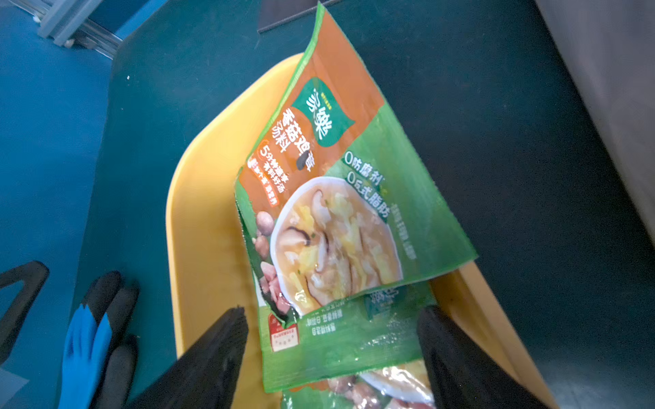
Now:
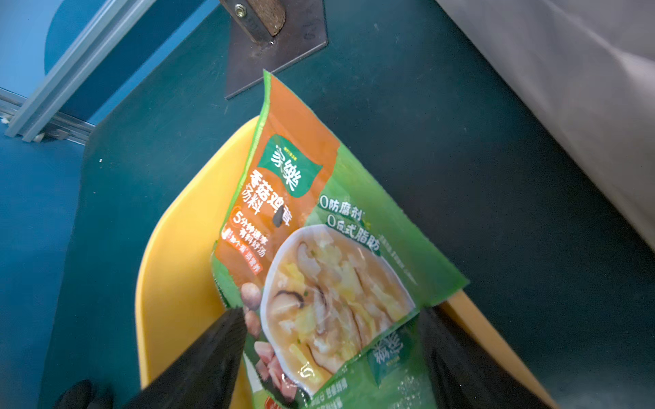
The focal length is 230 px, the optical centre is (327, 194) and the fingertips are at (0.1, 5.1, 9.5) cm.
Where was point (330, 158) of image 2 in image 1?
[366, 116]
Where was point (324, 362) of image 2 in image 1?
[317, 295]
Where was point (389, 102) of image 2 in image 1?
[430, 64]
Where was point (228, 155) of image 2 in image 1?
[264, 88]
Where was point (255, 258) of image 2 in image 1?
[274, 192]
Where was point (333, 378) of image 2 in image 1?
[325, 308]
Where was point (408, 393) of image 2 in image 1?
[394, 330]
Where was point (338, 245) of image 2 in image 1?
[352, 202]
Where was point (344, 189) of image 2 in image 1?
[370, 150]
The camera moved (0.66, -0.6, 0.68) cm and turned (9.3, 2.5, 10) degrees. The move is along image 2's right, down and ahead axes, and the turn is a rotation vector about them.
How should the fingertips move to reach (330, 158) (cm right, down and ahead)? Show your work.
In image 1: (366, 116)
Lens distortion: small, but non-square pixels can throw off triangulation
Depth by eye ≈ 11.5 cm
Right of the camera = (x - centre x) * depth / focal length = (330 - 327) * 11.5 / 230 = 0.1 cm
Down from the camera = (y - centre y) * depth / focal length = (158 - 194) * 11.5 / 230 = -1.8 cm
Offset = (right, down, depth) - fingertips = (0.1, -1.8, 11.5) - (0.1, 5.1, 9.5) = (0.0, -6.9, 2.0) cm
Between the fingers? no
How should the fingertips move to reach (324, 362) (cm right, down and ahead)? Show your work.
In image 1: (317, 295)
Lens distortion: small, but non-square pixels can throw off triangulation
Depth by eye ≈ 11.2 cm
Right of the camera ≈ -0.1 cm
Down from the camera ≈ 7.7 cm
Offset = (right, down, depth) - fingertips = (-0.1, 7.7, 11.2) - (0.1, 5.1, 9.5) = (-0.2, 2.6, 1.7) cm
Between the fingers? no
